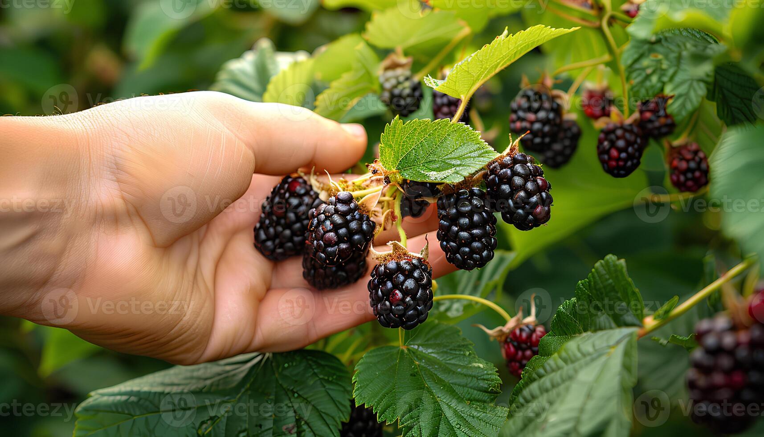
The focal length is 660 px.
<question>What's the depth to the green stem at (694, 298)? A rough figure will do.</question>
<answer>23cm.</answer>
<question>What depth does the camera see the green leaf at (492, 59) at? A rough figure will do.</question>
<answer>26cm.</answer>
